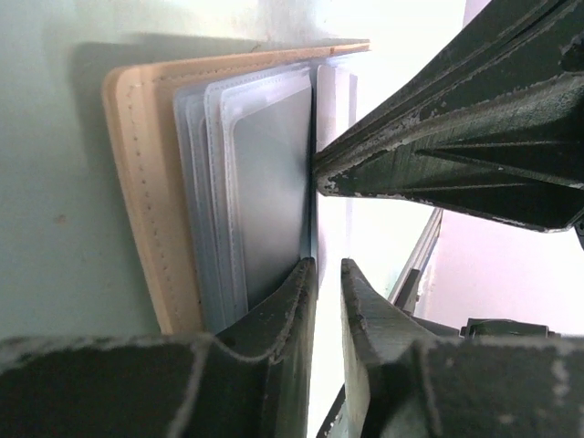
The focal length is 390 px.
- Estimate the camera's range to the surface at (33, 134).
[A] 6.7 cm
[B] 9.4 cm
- A
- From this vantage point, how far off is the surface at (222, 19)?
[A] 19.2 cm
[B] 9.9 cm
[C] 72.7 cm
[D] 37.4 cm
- B
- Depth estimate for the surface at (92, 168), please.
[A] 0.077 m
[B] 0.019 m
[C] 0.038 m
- A
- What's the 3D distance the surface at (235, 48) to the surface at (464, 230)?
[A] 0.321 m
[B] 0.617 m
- B
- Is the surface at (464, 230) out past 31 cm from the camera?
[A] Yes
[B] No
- A
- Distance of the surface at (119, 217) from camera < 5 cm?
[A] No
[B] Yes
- A
